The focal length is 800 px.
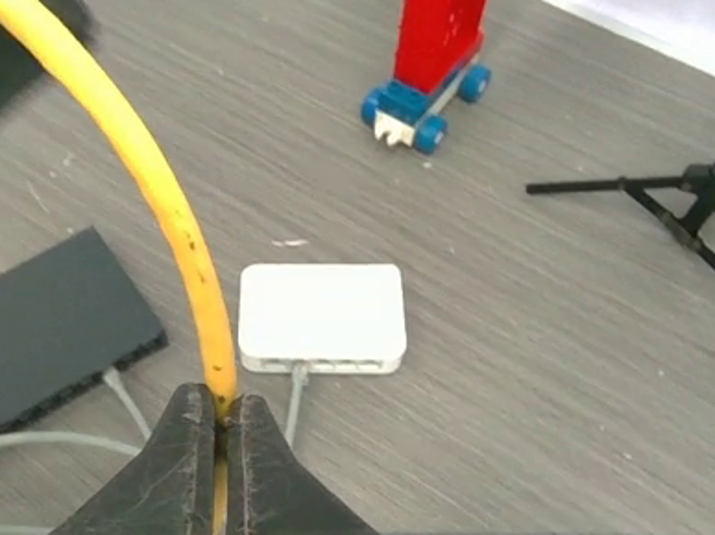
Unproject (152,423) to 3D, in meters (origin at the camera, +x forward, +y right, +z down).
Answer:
(0.487, -0.129, 0.098)

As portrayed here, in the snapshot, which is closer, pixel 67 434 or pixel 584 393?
pixel 67 434

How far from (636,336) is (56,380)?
0.373m

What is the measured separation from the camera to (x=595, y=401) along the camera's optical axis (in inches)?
20.50

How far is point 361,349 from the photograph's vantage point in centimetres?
49.9

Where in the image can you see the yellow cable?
(104,115)

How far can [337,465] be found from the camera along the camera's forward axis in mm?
483

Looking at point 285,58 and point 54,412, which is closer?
point 54,412

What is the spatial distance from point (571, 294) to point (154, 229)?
11.48 inches

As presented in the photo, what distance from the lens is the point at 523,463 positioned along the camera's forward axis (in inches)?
19.46

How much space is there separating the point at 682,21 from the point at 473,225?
26.7cm

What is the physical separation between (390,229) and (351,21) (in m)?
0.216

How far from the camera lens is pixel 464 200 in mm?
598

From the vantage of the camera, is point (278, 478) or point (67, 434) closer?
point (278, 478)

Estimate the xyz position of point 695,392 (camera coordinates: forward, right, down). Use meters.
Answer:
(0.530, 0.209, 0.079)

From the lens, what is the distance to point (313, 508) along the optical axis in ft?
0.283

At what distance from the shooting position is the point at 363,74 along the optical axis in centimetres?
66.0

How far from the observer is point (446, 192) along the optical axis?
0.601 m
